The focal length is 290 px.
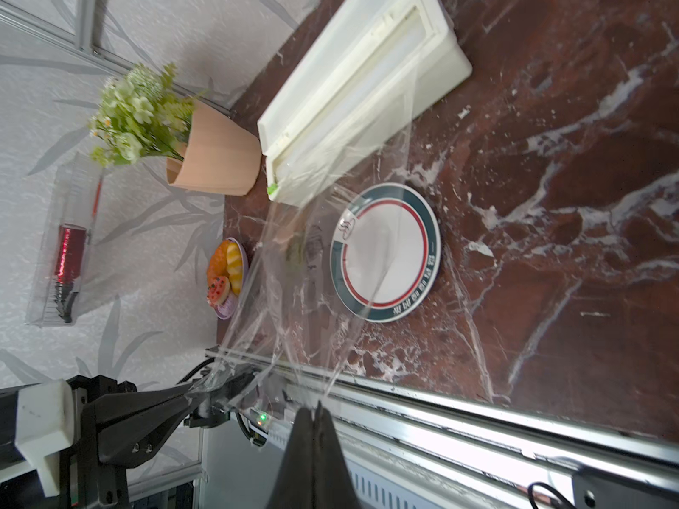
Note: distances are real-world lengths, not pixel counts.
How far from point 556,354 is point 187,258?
0.852 metres

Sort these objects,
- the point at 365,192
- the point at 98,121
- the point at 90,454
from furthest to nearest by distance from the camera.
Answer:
the point at 98,121, the point at 365,192, the point at 90,454

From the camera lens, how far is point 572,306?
0.912ft

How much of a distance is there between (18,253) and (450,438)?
884 mm

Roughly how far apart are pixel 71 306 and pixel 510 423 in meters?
0.782

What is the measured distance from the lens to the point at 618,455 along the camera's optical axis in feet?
0.820

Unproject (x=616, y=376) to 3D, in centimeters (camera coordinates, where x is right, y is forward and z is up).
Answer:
(22.1, 25.4, -9.2)

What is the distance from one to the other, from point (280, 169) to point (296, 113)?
92mm

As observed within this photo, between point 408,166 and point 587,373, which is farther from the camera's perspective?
point 408,166

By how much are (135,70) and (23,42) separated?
378 mm

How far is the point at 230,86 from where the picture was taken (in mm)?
845

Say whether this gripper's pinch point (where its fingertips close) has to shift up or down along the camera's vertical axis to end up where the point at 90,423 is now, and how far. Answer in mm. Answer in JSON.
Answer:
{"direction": "down", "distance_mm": 70}

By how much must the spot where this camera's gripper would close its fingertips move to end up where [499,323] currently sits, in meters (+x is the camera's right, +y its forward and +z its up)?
(0.172, 0.220, -0.016)

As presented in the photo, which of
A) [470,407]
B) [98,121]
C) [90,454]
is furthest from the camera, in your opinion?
[98,121]

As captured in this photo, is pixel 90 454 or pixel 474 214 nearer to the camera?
pixel 90 454

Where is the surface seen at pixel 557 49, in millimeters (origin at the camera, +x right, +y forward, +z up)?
(215, 310, 190)

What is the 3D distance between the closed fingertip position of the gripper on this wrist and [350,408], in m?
0.376

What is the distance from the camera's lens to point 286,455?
0.234ft

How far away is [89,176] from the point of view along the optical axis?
0.660 meters

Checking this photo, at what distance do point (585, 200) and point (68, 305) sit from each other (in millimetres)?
850

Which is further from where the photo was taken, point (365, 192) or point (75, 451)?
point (365, 192)

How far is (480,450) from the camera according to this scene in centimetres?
30.9

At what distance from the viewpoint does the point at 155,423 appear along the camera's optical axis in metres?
0.219

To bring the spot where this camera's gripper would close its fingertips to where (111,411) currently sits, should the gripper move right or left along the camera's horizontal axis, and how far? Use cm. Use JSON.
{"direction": "left", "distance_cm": 17.2}

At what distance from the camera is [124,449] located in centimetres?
20.4

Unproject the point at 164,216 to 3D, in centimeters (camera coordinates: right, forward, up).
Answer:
(-51.3, 78.8, 10.4)

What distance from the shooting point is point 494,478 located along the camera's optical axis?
30.4cm
